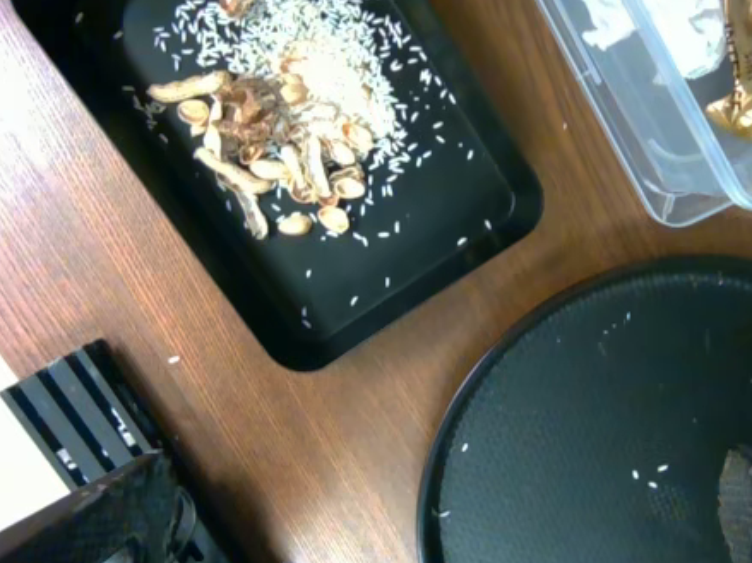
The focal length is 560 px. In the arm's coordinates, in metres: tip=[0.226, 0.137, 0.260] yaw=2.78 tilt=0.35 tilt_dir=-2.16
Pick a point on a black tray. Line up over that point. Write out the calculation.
Black tray: pixel (473, 201)
Going straight down, the gripper lands at: (419, 285)
Error right in the picture ≈ 0.035 m
Error up in the picture ≈ 0.054 m
Picture right, in the arm's axes = (cos(yaw), sin(yaw)) = (cos(2.78), sin(2.78)) = (-0.935, 0.354)
Picture up, in the arm's axes = (-sin(yaw), cos(yaw)) = (-0.354, -0.935)
Move = error right × picture right + error up × picture up = 0.035 × (-0.935, 0.354) + 0.054 × (-0.354, -0.935) = (-0.052, -0.038) m
New position = tip + move = (0.226, 0.137) + (-0.052, -0.038) = (0.174, 0.099) m
Distance to move = √((-0.052)² + (-0.038)²) = 0.064 m
Lined up before the move (within 0.02 m)? 0.064 ≥ 0.02, so no
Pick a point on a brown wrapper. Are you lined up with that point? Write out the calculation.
Brown wrapper: pixel (744, 112)
Going straight down, the gripper lands at: (419, 285)
Error right in the picture ≈ 0.198 m
Error up in the picture ≈ 0.109 m
Picture right, in the arm's axes = (cos(yaw), sin(yaw)) = (cos(2.78), sin(2.78)) = (-0.935, 0.354)
Picture up, in the arm's axes = (-sin(yaw), cos(yaw)) = (-0.354, -0.935)
Move = error right × picture right + error up × picture up = 0.198 × (-0.935, 0.354) + 0.109 × (-0.354, -0.935) = (-0.224, -0.032) m
New position = tip + move = (0.226, 0.137) + (-0.224, -0.032) = (0.002, 0.105) m
Distance to move = √((-0.224)² + (-0.032)²) = 0.226 m
Lined up (within 0.02 m)? 0.226 ≥ 0.02, so no
